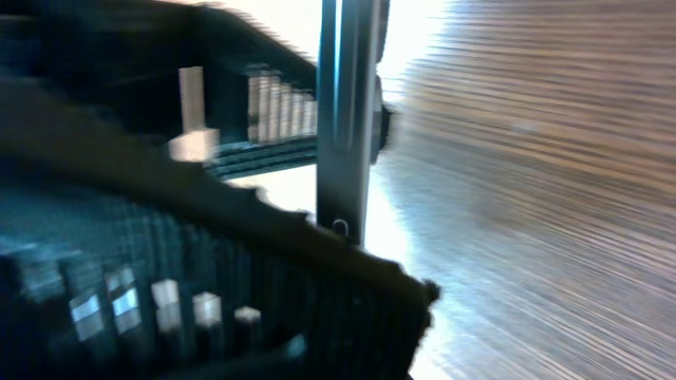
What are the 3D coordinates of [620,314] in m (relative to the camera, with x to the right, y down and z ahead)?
(0.103, 0.045, 0.123)

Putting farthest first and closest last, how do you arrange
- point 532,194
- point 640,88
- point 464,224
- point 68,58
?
point 464,224 > point 532,194 > point 640,88 > point 68,58

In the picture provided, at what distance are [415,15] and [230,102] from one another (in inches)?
3.74

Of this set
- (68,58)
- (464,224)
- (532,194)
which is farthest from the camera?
(464,224)

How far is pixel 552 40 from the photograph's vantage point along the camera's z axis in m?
0.123

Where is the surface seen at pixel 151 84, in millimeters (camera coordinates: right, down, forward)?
(-62, -35, 115)

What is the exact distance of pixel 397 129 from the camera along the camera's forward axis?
0.177 metres

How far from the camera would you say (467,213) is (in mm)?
158

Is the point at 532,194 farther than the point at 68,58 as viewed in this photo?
Yes

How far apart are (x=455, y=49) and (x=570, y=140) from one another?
6.0 cm

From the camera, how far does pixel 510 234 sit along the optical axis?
0.478 ft

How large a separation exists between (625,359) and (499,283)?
0.048 metres

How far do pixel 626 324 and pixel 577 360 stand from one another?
2.6 centimetres

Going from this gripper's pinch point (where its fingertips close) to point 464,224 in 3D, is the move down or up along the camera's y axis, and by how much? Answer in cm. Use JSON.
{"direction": "up", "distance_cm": 1.8}

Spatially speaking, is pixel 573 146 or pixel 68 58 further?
pixel 573 146

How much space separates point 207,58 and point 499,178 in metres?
0.127

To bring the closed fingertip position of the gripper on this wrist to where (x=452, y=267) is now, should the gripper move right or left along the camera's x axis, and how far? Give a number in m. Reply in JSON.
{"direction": "right", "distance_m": 0.058}

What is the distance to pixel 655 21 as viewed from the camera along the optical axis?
0.340 ft

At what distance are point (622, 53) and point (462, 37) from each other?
5.7 centimetres

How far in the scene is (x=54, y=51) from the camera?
0.087 meters

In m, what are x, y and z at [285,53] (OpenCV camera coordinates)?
(-0.017, -0.048, 0.121)

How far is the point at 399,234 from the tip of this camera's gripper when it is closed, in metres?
0.102

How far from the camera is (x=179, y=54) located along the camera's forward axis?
11.7 centimetres

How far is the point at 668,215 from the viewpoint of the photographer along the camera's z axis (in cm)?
10.9

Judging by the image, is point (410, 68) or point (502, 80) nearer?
point (502, 80)

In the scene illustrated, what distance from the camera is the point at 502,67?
136 millimetres

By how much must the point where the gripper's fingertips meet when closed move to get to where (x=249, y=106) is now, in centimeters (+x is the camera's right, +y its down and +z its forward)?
(-3.3, -6.7, 3.7)
